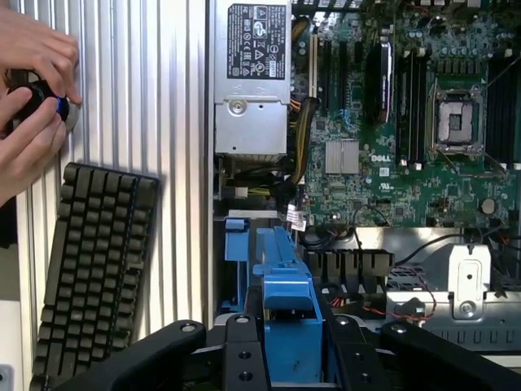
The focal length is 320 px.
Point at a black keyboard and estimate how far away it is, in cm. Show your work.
Pixel: (102, 240)
Endpoints: (48, 276), (138, 290)
Span in the image = √((138 − 48)² + (290 − 276)²) = 91 px
Physical span ≈ 12.0 cm
Depth = focal length × physical span / span in the image = 320 × 12.0 / 91 = 42.2 cm
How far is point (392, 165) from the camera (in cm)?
43.4
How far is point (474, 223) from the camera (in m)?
0.44
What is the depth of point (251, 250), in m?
0.32
